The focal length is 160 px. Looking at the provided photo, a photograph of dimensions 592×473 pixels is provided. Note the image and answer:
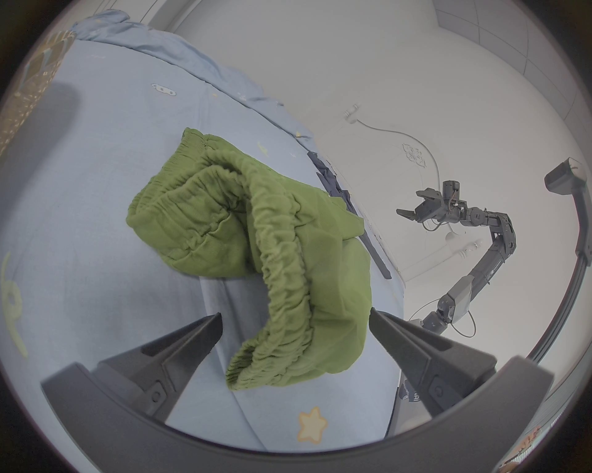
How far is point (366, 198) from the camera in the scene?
1.054 meters

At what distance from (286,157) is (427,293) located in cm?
102.7

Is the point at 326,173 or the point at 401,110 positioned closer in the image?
the point at 326,173

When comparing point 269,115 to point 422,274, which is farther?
point 422,274

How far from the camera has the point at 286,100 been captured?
4.464 feet

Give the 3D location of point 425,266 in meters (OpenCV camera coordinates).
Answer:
(0.789, 0.182, 0.798)

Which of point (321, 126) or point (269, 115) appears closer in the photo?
point (269, 115)

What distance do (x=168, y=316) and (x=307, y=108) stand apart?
2137mm

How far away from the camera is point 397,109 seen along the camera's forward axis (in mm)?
906

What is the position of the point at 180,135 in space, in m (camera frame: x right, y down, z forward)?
(-0.142, -0.125, 0.149)

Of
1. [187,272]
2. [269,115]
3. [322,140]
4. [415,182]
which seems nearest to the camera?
[187,272]

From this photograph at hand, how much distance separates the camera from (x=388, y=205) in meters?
0.962

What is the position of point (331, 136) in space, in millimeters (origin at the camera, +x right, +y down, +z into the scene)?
(313, -891, 1257)

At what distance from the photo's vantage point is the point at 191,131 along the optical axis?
14.0 centimetres

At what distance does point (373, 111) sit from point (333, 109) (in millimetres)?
408

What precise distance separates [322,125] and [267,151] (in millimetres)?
1340

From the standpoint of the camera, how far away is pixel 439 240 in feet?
2.486

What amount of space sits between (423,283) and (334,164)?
1079 mm

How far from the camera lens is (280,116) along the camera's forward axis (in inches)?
24.19

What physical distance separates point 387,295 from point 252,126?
0.655 meters

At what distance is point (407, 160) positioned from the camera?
88.2 centimetres

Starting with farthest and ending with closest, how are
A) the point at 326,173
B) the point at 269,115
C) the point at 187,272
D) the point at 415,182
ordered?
the point at 415,182 > the point at 326,173 > the point at 269,115 > the point at 187,272

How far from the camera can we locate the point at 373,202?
1026 millimetres
